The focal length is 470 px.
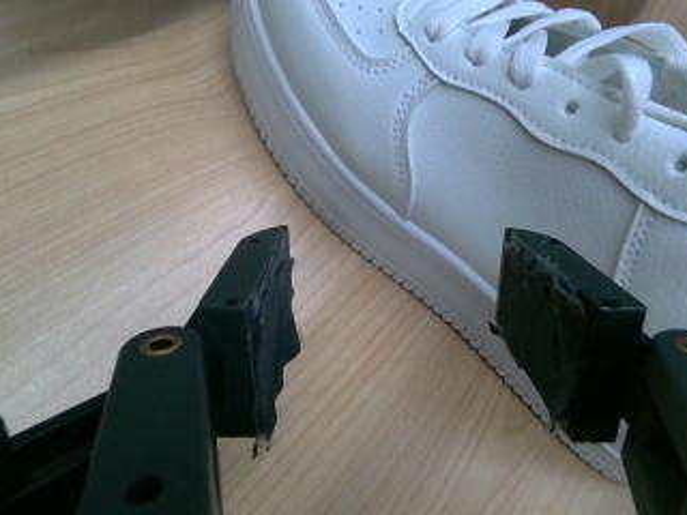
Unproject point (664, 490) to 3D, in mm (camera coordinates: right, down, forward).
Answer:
(45, 33, 64)

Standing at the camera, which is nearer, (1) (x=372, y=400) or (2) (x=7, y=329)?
(2) (x=7, y=329)

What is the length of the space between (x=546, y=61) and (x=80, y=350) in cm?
16.4

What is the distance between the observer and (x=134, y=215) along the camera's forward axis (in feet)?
0.528

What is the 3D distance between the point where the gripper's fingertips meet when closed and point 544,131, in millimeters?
65

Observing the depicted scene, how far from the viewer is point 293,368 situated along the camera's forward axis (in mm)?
159

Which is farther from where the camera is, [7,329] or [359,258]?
[359,258]

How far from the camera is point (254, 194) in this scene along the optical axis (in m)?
0.180

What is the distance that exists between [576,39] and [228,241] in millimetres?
136

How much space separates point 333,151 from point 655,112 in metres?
0.097

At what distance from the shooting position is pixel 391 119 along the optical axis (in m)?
0.153

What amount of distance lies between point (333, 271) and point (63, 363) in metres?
0.093

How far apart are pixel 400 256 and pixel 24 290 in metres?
0.122

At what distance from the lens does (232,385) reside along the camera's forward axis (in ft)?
0.254

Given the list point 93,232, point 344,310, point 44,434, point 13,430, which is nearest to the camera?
point 44,434

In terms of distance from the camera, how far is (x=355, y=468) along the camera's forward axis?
15.3 centimetres

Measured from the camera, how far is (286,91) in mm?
168

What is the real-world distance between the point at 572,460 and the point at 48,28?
0.264 m

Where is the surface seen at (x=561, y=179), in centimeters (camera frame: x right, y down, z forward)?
(6.3, -2.3, 13.4)

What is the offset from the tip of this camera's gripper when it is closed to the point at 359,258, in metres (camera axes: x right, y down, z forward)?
(-0.005, -0.002, 0.074)

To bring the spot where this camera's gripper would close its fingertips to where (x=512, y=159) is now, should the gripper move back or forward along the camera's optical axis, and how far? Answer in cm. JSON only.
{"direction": "forward", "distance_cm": 3.0}

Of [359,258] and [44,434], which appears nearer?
[44,434]

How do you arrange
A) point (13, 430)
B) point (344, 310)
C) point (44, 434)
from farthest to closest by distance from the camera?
point (344, 310) → point (13, 430) → point (44, 434)

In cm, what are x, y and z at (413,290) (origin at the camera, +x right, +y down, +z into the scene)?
(2.8, 1.3, 18.4)

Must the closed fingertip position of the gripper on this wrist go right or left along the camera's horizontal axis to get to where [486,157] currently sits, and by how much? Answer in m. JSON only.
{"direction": "right", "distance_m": 0.033}

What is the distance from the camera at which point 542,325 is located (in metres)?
0.087

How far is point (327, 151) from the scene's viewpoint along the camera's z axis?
0.166 metres
